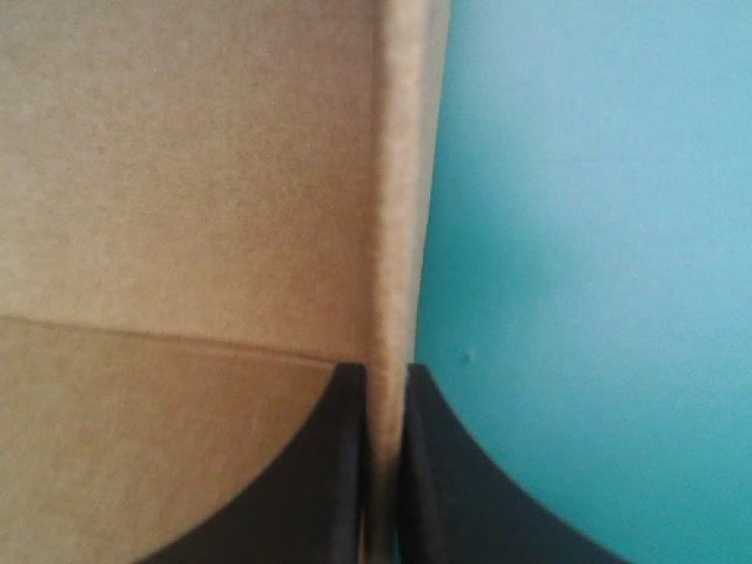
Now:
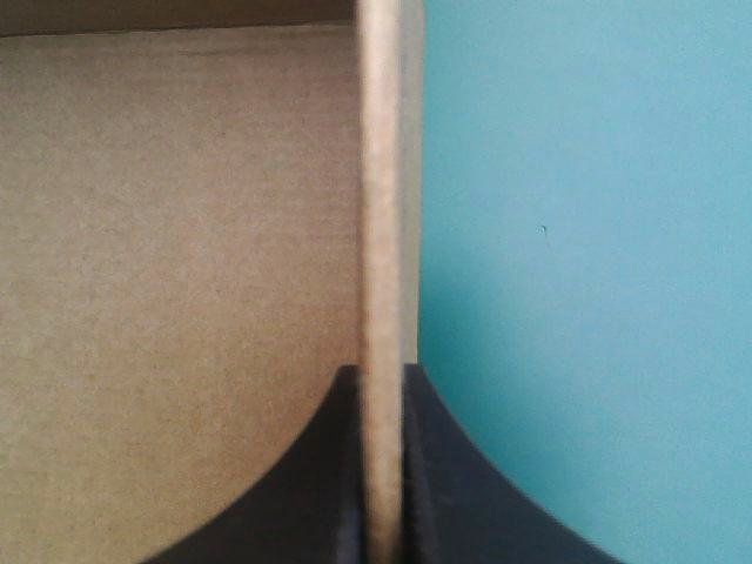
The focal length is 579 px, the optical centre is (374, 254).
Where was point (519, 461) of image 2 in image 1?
[448, 216]
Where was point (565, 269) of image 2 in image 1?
out of view
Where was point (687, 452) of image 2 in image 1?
[692, 178]
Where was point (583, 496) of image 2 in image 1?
[536, 254]
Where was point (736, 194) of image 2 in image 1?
out of view
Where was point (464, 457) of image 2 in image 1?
on the gripper
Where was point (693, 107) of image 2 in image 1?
out of view
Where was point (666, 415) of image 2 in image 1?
[667, 126]
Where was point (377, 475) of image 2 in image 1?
moved
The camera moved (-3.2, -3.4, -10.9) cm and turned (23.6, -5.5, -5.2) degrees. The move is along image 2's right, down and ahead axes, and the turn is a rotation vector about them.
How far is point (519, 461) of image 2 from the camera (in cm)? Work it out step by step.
In image 1: (448, 216)
Lens distortion: small
With the camera's turn undone = (448, 216) rotated by (-23.6, 5.5, 5.2) degrees = (505, 475)
Disparity in x = 505 - 519 = -14 px
Pixels from centre = 505 - 374 = 131 px
Depth = (focal length × move right - pixels from centre × move ahead) / disparity = (579 × (-3.2) - 131 × (-10.9)) / (-14) = (-1852.8 - (-1427.9)) / (-14) = -424.9 / (-14) = 30.3 cm
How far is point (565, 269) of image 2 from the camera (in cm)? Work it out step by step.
In image 1: out of view, so can't triangulate
Depth ≈ 31.1 cm
